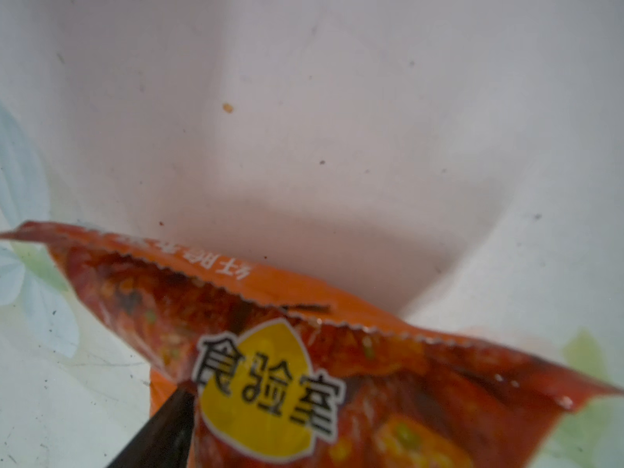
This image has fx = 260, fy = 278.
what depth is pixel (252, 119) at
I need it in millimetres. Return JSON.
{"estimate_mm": 80}
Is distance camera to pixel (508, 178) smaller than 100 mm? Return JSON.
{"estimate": true}
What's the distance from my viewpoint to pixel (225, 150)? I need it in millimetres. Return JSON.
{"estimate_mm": 84}
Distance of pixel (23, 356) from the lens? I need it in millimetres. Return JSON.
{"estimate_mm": 127}
